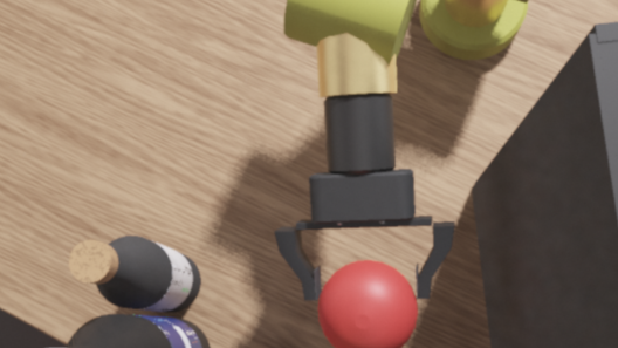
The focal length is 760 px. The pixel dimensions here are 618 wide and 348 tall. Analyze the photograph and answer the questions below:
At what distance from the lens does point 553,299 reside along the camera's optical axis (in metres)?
0.473

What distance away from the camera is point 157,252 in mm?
614

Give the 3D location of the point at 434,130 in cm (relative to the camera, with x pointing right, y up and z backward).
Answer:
(12.7, 4.3, -76.6)

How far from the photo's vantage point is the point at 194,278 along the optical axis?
0.723 metres

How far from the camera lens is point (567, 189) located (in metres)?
0.422

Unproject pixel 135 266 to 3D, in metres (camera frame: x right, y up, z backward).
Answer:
(-0.134, -0.071, -0.579)

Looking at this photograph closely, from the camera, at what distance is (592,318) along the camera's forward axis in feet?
1.296

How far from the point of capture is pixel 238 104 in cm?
78.6

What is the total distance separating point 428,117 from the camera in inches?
30.27

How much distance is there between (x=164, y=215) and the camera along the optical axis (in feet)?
2.517

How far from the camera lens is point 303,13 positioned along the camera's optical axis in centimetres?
57.1

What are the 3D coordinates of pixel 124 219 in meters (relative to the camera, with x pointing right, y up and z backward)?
(-0.188, -0.047, -0.769)
